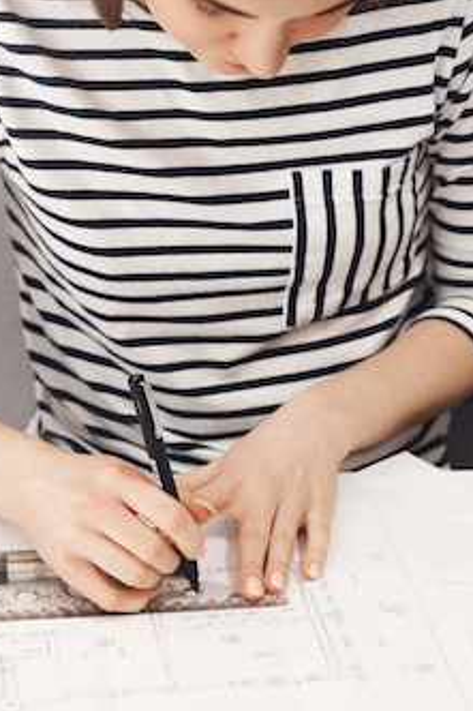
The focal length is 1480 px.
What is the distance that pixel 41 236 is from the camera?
1248mm

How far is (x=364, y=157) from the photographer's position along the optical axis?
1.22 metres

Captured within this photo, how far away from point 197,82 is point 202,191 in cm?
9

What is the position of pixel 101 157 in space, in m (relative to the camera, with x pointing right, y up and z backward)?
(-0.11, 0.16, -1.18)

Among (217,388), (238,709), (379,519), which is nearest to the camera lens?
(238,709)

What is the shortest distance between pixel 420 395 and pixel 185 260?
0.23 meters

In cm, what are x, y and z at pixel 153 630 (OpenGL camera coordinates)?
(-5, -17, -93)

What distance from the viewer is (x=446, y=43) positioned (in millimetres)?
1212

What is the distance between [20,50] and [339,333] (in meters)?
0.37

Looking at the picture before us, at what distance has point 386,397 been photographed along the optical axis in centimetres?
122

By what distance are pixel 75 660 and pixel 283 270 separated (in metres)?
0.44

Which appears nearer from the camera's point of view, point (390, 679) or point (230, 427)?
point (390, 679)

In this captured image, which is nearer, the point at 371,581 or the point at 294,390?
the point at 371,581

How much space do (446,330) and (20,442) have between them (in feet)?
1.35

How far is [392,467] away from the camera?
1121 millimetres

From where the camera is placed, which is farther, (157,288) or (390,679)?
(157,288)

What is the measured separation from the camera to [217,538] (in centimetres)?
104

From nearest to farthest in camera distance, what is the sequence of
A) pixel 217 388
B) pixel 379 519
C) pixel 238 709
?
pixel 238 709 < pixel 379 519 < pixel 217 388

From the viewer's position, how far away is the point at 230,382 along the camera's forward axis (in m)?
1.28

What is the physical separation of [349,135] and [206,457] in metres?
0.31

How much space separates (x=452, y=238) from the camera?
1324 millimetres

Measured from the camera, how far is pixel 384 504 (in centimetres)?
107

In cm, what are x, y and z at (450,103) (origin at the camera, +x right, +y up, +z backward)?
(18, 21, -125)
